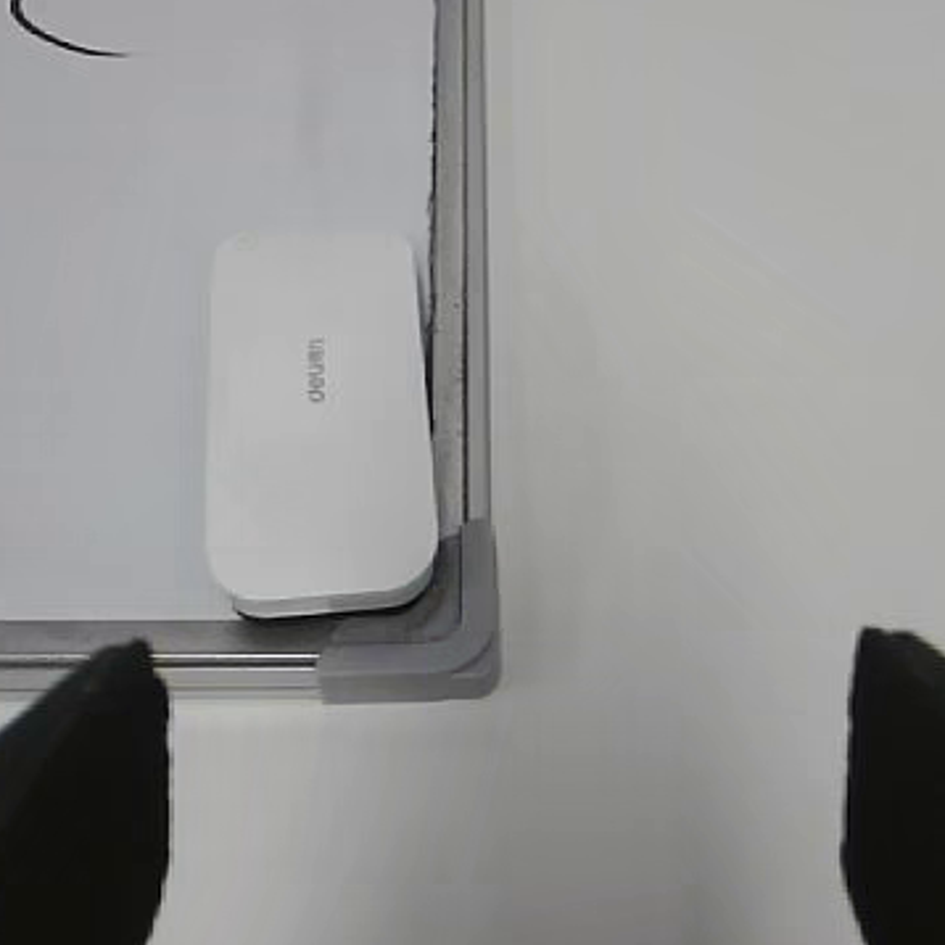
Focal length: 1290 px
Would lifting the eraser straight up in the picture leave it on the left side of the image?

yes

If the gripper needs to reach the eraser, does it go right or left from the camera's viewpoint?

left

